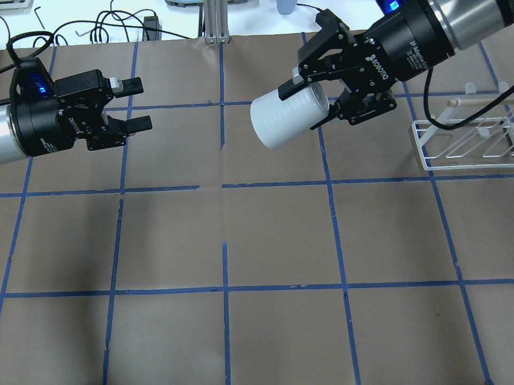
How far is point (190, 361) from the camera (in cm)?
73.0
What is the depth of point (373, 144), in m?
0.906
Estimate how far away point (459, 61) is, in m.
0.991
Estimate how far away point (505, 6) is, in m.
0.338
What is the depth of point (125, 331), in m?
0.766
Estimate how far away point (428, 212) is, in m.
0.832
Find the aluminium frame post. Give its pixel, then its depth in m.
(216, 12), 0.968 m
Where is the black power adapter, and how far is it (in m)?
(152, 22), 1.217 m
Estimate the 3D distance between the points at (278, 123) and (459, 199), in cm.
60.0
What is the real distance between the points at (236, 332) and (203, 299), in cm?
9.2
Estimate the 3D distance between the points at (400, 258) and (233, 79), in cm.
60.4
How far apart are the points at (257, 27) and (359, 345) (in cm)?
96.1
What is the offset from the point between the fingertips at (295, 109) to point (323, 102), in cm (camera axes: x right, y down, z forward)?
3.3, -0.6, -1.3
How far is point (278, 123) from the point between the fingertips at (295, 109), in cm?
3.9
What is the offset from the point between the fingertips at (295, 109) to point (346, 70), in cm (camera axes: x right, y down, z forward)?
4.2, -2.9, -7.2
